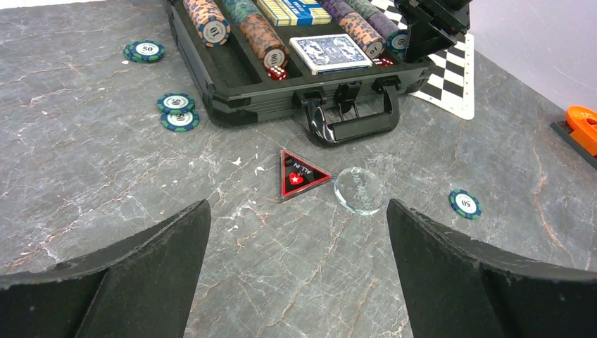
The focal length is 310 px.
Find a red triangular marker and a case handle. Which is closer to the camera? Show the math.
Red triangular marker: at (303, 176), depth ≈ 32.3 cm
Case handle: at (341, 132), depth ≈ 35.8 cm
Comparison: 32.3 < 35.8
Answer: red triangular marker
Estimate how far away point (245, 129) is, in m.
0.354
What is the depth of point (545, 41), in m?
0.580
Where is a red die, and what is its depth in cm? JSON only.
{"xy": [277, 73], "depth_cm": 35.3}
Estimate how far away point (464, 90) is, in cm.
52.8
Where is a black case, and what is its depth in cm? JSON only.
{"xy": [245, 98], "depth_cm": 31.2}
